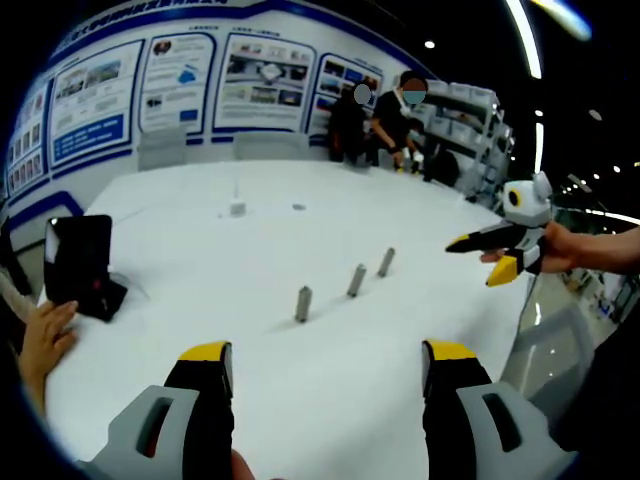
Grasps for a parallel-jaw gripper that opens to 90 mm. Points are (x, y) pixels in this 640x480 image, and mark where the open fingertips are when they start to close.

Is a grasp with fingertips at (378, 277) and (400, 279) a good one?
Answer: No

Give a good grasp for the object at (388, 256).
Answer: [[375, 262], [395, 263]]

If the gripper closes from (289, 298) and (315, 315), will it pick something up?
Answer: Yes

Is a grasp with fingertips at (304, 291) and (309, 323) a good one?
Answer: Yes

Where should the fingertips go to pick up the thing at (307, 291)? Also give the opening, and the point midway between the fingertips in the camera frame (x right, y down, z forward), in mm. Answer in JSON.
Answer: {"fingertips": [[285, 296], [321, 317]], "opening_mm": 54, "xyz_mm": [-26, 77, 254]}

